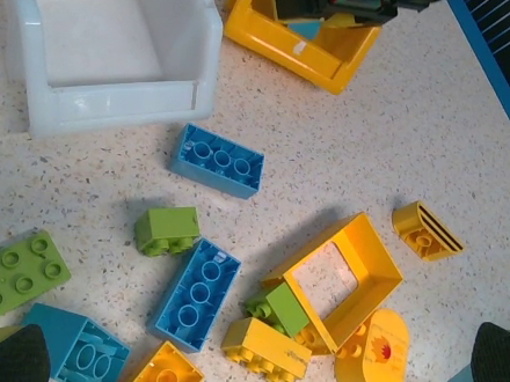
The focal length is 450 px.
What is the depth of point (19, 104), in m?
0.288
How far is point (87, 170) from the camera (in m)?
0.295
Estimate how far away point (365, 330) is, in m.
0.321
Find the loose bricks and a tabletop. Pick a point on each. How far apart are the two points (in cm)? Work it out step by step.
Loose bricks: at (195, 294), depth: about 28.6 cm
Tabletop: at (441, 141), depth: about 50.3 cm
Difference in the image plane: about 27.3 cm
Depth difference = 50.3 - 28.6 = 21.7 cm
Total distance = sqrt(difference in the image plane^2 + depth difference^2) = sqrt(27.3^2 + 21.7^2) = 34.9 cm
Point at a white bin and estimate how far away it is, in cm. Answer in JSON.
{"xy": [106, 95], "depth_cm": 27.2}
